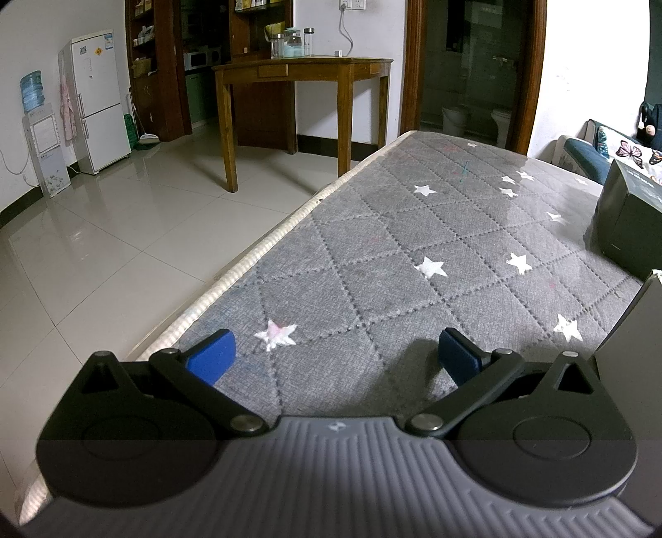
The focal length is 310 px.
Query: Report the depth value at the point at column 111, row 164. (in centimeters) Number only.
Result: 235.7
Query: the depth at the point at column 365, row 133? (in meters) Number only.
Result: 2.013
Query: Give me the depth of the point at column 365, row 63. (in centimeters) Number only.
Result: 125.9
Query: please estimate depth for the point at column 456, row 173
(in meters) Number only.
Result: 0.338
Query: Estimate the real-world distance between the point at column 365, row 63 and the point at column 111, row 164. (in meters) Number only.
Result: 2.552
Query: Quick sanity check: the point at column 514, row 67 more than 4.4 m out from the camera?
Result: no
